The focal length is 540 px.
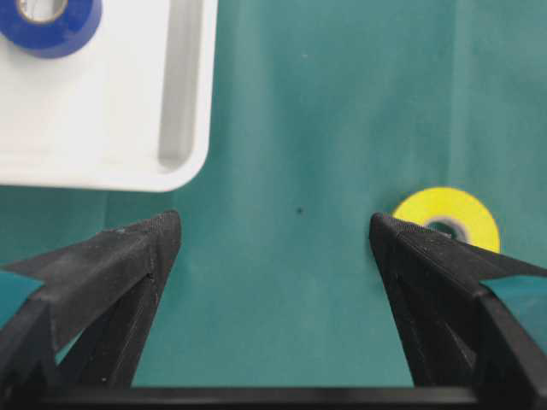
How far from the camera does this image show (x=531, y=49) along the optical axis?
397mm

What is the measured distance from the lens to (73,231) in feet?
1.27

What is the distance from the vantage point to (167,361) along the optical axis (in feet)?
1.24

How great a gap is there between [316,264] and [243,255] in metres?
0.05

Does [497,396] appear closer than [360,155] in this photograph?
Yes

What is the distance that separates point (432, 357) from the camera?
12.5 cm

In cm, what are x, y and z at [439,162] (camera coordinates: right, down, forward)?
(12.6, -2.8, 39.0)

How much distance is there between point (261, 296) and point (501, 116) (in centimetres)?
21.6

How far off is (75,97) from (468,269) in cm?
35.3

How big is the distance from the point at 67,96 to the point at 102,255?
0.31 metres

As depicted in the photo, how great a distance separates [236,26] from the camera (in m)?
0.40

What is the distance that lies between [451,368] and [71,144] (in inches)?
13.26

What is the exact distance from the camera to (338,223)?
1.270 feet

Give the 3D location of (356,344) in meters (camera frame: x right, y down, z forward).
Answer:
(0.064, 0.100, 0.378)

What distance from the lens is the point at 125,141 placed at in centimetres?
39.5

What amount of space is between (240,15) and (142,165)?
5.23 inches

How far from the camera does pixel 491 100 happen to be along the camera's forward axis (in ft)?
1.29

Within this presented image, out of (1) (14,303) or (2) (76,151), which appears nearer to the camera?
(1) (14,303)

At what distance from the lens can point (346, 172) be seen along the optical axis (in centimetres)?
39.1

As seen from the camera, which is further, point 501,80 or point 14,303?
point 501,80

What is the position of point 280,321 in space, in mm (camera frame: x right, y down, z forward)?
(11, 84, 381)
